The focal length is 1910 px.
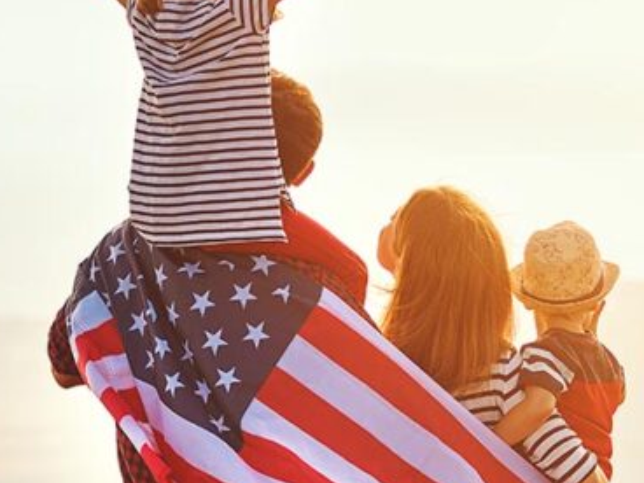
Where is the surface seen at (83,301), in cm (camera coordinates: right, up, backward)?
(-69, -18, -562)

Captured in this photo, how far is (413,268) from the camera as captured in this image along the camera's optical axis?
5437mm

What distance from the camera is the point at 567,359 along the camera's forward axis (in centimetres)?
543

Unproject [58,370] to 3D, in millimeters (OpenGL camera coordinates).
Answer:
(-781, -384, -5761)

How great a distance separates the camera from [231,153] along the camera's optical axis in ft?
17.4

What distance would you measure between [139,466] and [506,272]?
1.18m

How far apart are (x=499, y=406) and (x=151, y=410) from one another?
988 mm

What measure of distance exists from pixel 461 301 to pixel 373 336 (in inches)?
10.7

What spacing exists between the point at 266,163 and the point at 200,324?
49 centimetres

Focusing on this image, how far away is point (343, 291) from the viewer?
218 inches

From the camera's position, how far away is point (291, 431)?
541 centimetres

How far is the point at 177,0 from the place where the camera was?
5375mm

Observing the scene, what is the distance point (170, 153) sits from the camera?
5.38 meters

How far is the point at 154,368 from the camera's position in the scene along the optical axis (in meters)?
5.42

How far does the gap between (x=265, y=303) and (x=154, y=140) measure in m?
0.55

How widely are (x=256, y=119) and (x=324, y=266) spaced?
489mm

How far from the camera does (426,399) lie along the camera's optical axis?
5425 millimetres

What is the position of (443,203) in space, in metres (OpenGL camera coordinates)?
(0.35, 0.11, -5.45)
